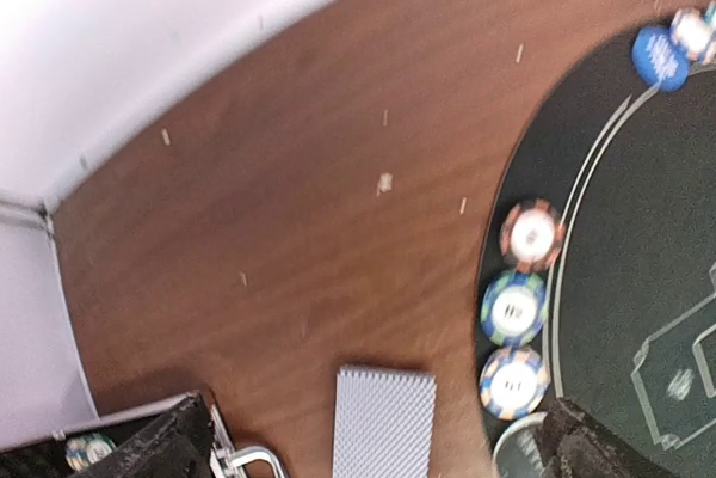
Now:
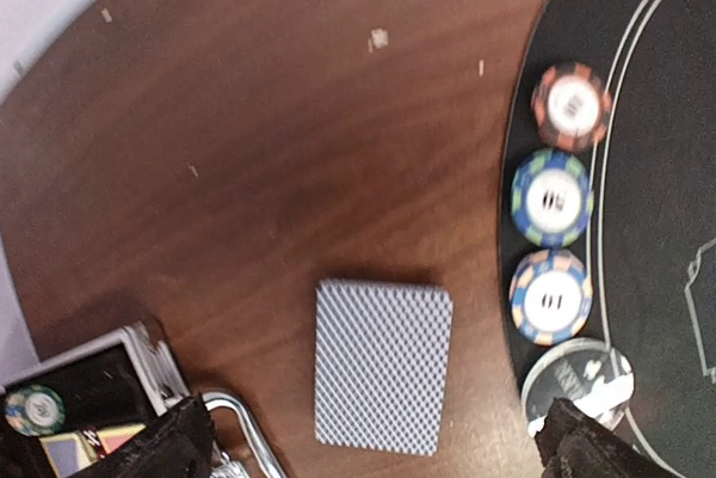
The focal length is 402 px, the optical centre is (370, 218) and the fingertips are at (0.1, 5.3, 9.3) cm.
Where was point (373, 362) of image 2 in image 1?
[377, 429]
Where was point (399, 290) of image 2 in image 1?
[397, 375]
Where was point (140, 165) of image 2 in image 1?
[198, 269]
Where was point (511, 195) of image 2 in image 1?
[481, 307]
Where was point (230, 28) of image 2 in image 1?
[270, 165]
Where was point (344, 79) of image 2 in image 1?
[358, 215]
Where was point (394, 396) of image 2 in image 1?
[392, 454]
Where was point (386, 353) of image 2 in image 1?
[387, 421]
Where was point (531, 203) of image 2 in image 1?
[496, 314]
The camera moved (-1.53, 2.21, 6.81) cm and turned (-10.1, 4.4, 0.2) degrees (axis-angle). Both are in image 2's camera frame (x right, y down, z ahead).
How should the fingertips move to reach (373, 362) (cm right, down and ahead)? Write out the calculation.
Match in image 1: (377, 429)
Lens distortion: large, but it has little effect on this depth
Corrected for the turn = (377, 429) rotated by (10.1, -4.4, -0.2) degrees = (347, 346)
Parallax in x = 347 - 373 = -26 px
Pixels from centre = 347 - 370 = -23 px
Depth = (focal length * move right - pixels from centre * move ahead) / parallax = (402 * (-1.53) - (-23) * 6.81) / (-26) = (-615.06 - (-156.63)) / (-26) = -458.43 / (-26) = 17.6 cm
Right of the camera ~ 0.1 cm
Down from the camera ~ 6.6 cm
Offset = (right, down, depth) - fingertips = (0.1, 6.6, 17.6) - (0.1, 5.3, 9.3) = (0.0, 1.3, 8.3) cm
Between the fingers? no
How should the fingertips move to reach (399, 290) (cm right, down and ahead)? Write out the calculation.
Match in image 1: (397, 375)
Lens distortion: small
Corrected for the turn = (397, 375) rotated by (10.1, -4.4, -0.2) degrees = (366, 298)
Parallax in x = 366 - 399 = -33 px
Pixels from centre = 366 - 370 = -4 px
Depth = (focal length * move right - pixels from centre * move ahead) / parallax = (402 * (-1.53) - (-4) * 6.81) / (-33) = (-615.06 - (-27.24)) / (-33) = -587.82 / (-33) = 17.8 cm
Right of the camera = (x - centre x) * depth / focal length = (399 - 370) * 17.8 / 402 = 1.3 cm
Down from the camera = (y - centre y) * depth / focal length = (290 - 218) * 17.8 / 402 = 3.2 cm
Offset = (right, down, depth) - fingertips = (1.3, 3.2, 17.8) - (0.1, 5.3, 9.3) = (1.2, -2.1, 8.5) cm
Between the fingers? no
